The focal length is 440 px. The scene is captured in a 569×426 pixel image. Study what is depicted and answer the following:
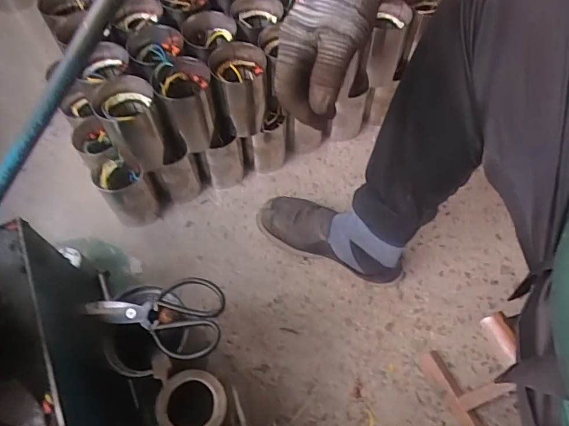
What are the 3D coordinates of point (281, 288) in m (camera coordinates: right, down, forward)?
(-0.005, 0.135, 0.778)

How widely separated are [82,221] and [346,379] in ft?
1.961

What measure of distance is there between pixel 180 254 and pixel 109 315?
24.3cm

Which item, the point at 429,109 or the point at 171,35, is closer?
the point at 429,109

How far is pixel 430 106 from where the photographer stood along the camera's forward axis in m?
0.528

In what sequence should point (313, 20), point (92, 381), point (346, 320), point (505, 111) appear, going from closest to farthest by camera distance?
point (313, 20) → point (505, 111) → point (92, 381) → point (346, 320)

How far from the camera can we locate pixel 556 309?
0.312m

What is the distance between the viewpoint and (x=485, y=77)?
1.348ft

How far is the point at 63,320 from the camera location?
0.560 m

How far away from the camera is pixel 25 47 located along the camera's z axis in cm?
121.0

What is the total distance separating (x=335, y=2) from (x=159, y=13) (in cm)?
57.1

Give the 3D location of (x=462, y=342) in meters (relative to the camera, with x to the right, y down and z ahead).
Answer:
(0.296, 0.215, 0.726)

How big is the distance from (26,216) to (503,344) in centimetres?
86.4

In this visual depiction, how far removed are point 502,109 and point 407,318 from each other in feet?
1.440

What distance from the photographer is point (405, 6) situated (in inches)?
30.06

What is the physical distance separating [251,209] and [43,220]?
16.60 inches

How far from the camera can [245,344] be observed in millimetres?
733

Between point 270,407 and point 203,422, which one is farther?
point 270,407

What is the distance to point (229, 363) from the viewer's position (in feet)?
2.349

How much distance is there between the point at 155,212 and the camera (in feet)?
2.788

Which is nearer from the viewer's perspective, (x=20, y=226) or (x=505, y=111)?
(x=505, y=111)

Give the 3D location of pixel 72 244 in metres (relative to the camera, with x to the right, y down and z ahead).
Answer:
(-0.400, 0.060, 0.824)

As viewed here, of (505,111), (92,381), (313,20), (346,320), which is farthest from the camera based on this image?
(346,320)
